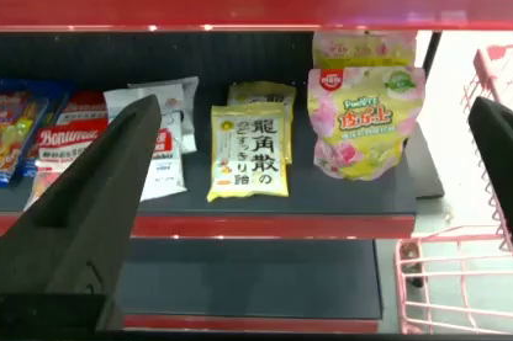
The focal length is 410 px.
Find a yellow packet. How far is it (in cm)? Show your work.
Pixel: (249, 165)
Opposite edges: (213, 152), (283, 151)
Apparent span = √((283 − 213)² + (152 − 151)²) = 70 px
Real span ≈ 12.0 cm
Depth = focal length × real span / apparent span = 410 × 12.0 / 70 = 70.3 cm
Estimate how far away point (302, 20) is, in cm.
33.9
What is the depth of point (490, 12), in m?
0.334
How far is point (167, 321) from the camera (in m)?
0.934
